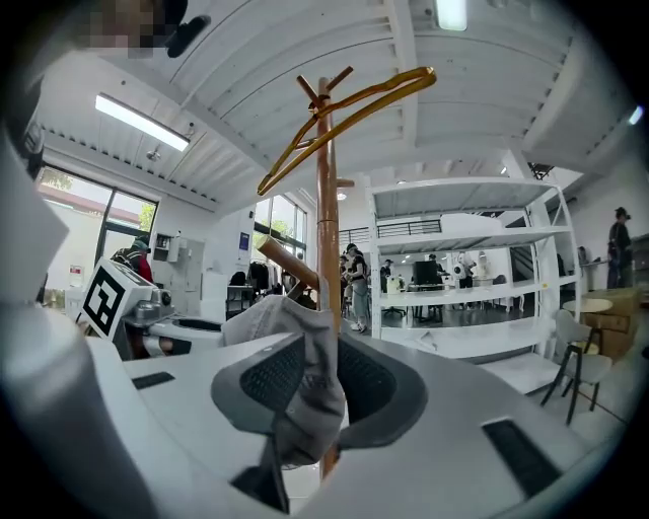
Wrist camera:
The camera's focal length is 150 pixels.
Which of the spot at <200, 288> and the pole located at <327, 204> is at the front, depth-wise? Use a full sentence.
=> Looking at the spot at <200, 288> and the pole located at <327, 204>, what sits nearer the lens is the pole located at <327, 204>.
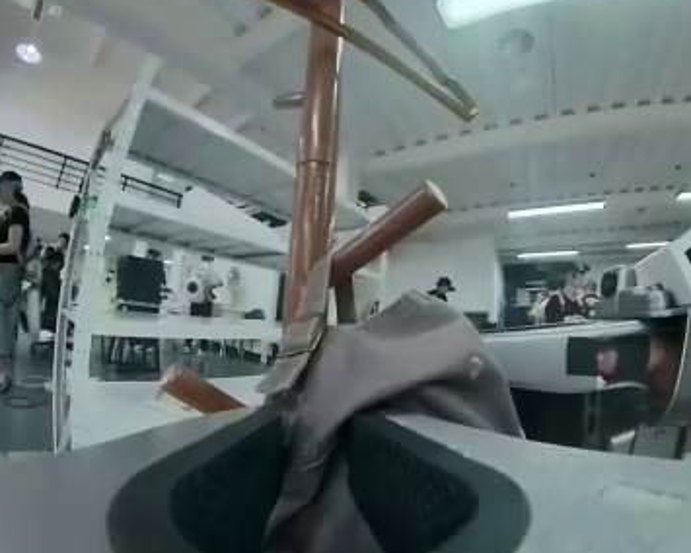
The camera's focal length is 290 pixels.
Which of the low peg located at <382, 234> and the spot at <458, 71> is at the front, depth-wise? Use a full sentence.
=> Looking at the low peg located at <382, 234> and the spot at <458, 71>, what sits nearer the lens is the low peg located at <382, 234>.
